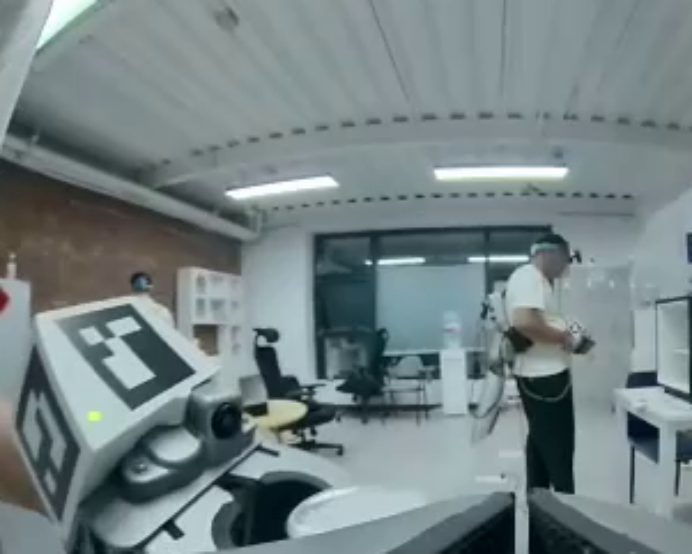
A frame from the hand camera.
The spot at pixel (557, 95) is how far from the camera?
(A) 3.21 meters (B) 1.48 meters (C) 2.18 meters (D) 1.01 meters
C
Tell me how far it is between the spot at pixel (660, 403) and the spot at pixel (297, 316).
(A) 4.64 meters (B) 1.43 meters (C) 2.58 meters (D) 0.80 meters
A
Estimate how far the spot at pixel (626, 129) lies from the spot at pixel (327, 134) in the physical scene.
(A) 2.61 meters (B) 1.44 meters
A
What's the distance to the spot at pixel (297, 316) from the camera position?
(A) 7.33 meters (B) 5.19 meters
B
